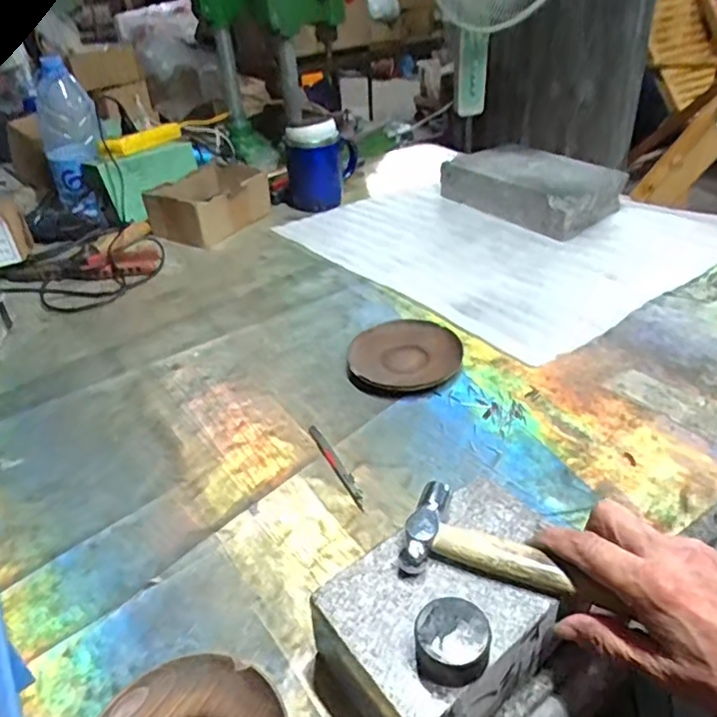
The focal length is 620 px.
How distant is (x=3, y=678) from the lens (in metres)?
0.313

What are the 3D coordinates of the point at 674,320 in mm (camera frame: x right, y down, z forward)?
(346, -42, 675)

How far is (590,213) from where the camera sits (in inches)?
32.85

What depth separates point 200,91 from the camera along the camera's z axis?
4.714 feet

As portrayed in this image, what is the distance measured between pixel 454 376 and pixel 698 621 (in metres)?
0.347

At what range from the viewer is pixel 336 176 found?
98.5 cm

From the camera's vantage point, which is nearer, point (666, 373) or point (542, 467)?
point (542, 467)

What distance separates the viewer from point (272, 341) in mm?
691

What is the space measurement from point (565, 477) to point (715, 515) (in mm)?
106

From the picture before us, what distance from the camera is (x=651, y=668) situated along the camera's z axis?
0.303 m

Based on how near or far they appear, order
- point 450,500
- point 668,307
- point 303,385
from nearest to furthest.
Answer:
point 450,500 → point 303,385 → point 668,307

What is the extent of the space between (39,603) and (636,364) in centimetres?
55.6

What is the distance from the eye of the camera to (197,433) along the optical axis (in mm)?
570

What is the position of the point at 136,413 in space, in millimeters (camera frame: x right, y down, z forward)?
(-215, 54, 597)

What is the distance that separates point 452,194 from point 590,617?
2.555 ft

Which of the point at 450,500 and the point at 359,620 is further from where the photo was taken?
the point at 450,500

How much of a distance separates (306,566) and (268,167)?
955 millimetres

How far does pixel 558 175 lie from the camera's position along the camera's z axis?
0.894 meters

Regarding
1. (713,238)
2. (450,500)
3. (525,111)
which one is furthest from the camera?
(525,111)

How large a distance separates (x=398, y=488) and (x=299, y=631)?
140 mm

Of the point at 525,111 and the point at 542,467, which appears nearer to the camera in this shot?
the point at 542,467

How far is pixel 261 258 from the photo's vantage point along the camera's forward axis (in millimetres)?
861

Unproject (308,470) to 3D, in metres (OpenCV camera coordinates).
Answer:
(-0.043, 0.095, 0.520)
